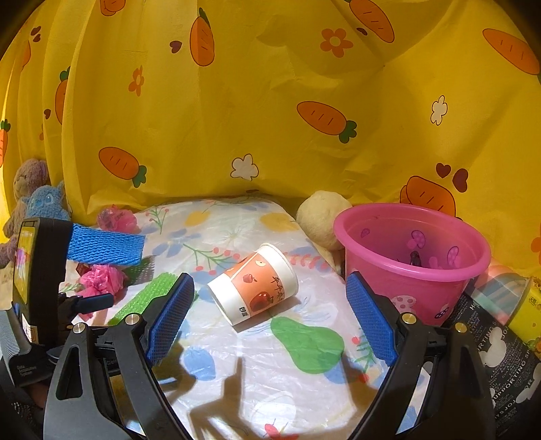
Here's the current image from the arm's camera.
Does the part of the pink plastic bucket at pixel <380, 236> lie within pixel columns width / 2 to width? yes
Which way should the camera pan to bring the pink plastic bucket at pixel <380, 236> to the centre of the view, left or right? right
